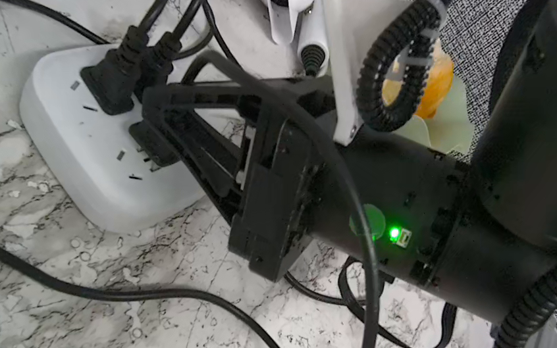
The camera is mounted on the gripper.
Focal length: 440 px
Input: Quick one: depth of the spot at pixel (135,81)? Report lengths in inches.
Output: 10 in
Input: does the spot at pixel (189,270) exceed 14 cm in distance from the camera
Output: Yes
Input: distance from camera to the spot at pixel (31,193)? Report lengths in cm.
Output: 23 cm
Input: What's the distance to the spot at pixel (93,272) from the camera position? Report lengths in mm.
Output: 234 mm
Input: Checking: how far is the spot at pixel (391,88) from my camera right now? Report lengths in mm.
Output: 185 mm
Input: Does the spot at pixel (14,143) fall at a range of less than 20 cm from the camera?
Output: No
